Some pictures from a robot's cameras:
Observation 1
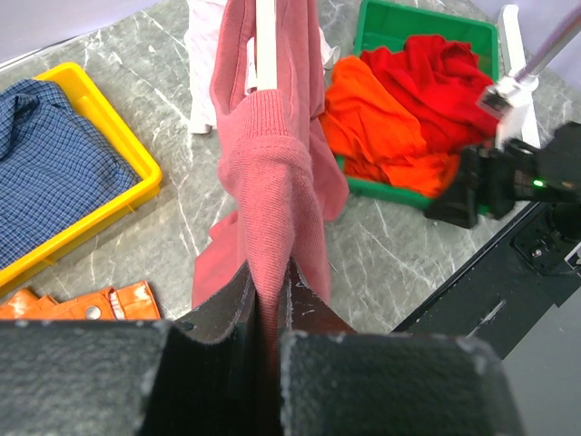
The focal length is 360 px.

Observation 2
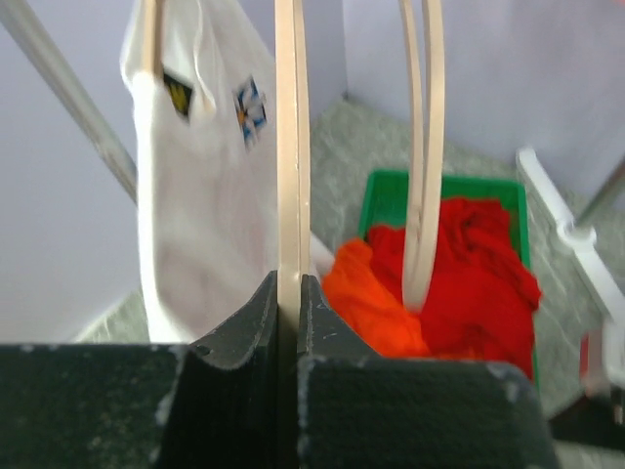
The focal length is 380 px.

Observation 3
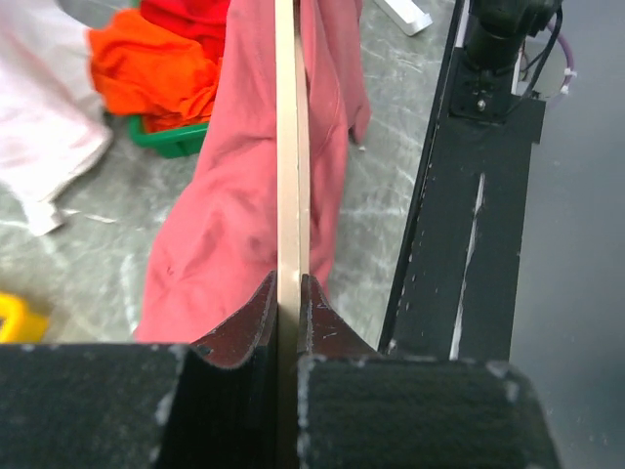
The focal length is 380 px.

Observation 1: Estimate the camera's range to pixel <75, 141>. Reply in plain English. About 50 cm from the camera.
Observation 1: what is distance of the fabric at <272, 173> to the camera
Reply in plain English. Roughly 11 cm from the viewpoint.
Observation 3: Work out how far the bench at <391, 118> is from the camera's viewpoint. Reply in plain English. The camera is 49 cm from the bench at <391, 118>.
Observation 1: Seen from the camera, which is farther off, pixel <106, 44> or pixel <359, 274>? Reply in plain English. Pixel <106, 44>.
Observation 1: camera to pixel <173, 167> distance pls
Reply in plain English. Close to 55 cm.
